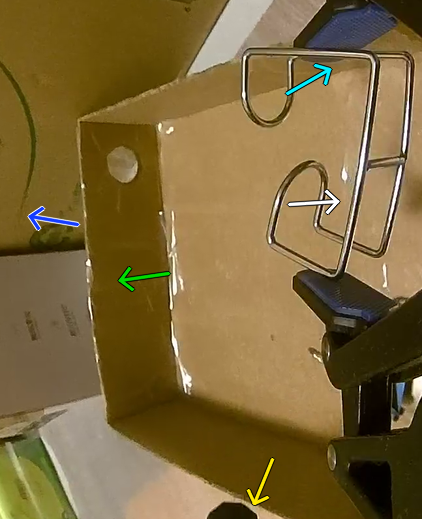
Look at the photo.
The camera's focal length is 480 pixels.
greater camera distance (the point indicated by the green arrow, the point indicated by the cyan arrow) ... the point indicated by the green arrow
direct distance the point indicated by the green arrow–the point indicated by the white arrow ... 15.4 cm
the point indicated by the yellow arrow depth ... 22.3 cm
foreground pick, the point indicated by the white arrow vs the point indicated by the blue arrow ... the point indicated by the white arrow
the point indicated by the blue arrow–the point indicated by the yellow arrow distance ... 26.4 cm
